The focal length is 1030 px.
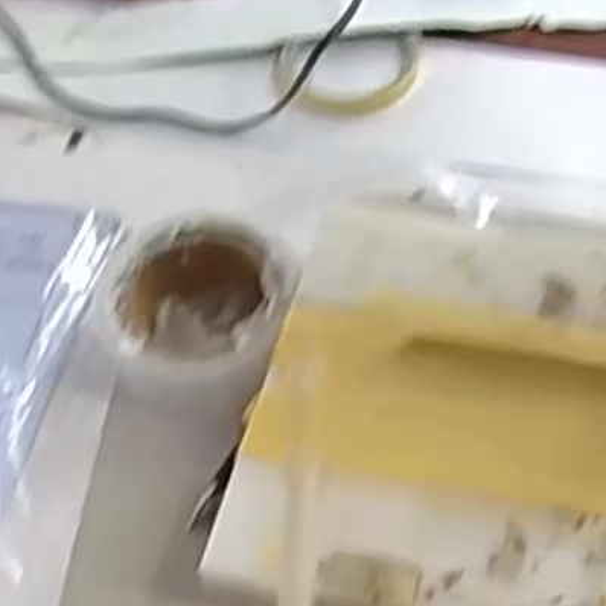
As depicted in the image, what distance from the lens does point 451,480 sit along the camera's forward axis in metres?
0.425

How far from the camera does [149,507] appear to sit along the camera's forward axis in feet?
1.651

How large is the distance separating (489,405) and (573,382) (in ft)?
0.129

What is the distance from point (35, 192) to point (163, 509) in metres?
0.230

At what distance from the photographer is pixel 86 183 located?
633 millimetres

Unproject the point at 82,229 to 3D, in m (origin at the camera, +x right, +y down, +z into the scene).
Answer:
(-0.122, -0.041, 0.598)

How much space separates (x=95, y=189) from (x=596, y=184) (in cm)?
29.8

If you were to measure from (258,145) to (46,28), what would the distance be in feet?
0.534

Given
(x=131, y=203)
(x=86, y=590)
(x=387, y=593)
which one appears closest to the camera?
(x=387, y=593)

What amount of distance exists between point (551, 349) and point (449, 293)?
0.184ft

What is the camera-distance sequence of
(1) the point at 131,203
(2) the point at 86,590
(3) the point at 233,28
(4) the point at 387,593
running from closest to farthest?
(4) the point at 387,593
(2) the point at 86,590
(1) the point at 131,203
(3) the point at 233,28

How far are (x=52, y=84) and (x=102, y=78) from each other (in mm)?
30

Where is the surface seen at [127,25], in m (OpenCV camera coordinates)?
(-0.111, -0.178, 0.688)

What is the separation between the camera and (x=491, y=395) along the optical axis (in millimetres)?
444

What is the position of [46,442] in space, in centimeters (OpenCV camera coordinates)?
(-12.8, 7.1, 53.0)

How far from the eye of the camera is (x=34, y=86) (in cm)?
66.7

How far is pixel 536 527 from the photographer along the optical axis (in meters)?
0.411

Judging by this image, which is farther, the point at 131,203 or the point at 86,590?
the point at 131,203

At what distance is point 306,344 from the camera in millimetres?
468

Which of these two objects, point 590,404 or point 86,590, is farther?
point 86,590

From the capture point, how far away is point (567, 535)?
1.334 ft

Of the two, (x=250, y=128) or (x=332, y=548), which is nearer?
(x=332, y=548)

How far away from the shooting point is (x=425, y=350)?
458 millimetres
